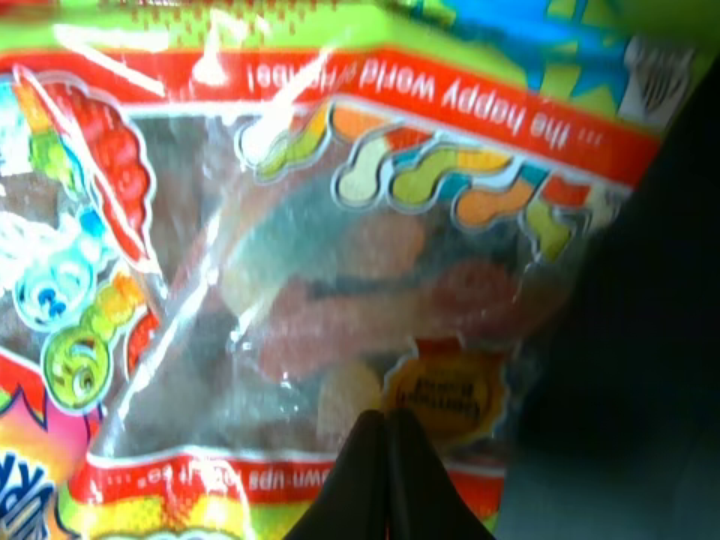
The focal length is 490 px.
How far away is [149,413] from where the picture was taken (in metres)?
0.107

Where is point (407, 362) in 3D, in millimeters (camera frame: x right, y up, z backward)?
(10, -19, -101)

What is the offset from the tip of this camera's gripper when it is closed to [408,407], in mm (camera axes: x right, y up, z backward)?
(7, 6, -7)

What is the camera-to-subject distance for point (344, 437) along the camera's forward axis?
0.103m

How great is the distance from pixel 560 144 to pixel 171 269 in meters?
0.084

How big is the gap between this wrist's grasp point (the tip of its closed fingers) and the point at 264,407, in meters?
0.026

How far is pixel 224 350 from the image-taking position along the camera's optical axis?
0.342 ft

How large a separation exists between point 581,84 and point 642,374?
0.059 m

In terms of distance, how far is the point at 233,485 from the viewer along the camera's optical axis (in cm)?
10.7

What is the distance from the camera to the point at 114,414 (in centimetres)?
11.0

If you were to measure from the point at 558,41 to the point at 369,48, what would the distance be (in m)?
0.035

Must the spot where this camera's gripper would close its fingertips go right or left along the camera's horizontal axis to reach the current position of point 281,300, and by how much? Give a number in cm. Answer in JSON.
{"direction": "left", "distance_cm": 2.0}

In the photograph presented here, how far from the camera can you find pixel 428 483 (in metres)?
0.064

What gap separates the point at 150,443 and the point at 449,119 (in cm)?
9.3

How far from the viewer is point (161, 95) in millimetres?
100

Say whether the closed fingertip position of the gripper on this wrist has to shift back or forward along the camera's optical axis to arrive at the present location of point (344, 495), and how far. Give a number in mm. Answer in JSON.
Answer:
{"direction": "back", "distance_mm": 33}

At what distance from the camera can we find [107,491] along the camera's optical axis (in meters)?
0.110

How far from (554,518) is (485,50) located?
0.316ft

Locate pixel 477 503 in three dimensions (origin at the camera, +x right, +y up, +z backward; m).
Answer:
(0.025, -0.050, -0.104)

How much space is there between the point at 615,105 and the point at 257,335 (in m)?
0.085

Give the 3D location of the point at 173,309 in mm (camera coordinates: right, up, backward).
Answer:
(-40, -9, -106)

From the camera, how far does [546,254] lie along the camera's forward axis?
9.8 cm
